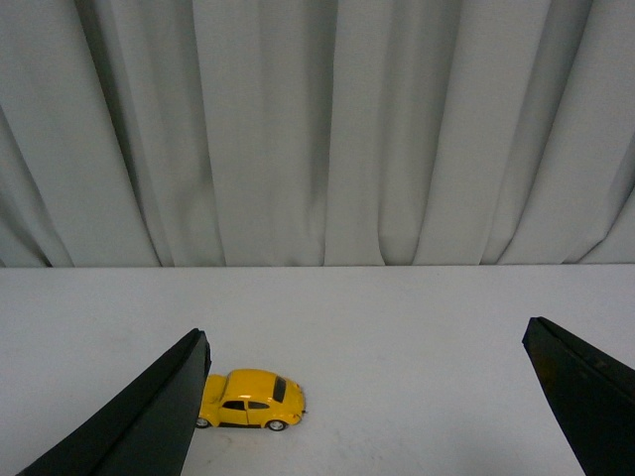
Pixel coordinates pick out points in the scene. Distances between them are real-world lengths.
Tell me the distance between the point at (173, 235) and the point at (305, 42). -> 31.1 cm
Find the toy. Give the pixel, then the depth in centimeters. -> (250, 399), 34.8 cm
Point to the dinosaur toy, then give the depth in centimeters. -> I don't see any dinosaur toy in this image.
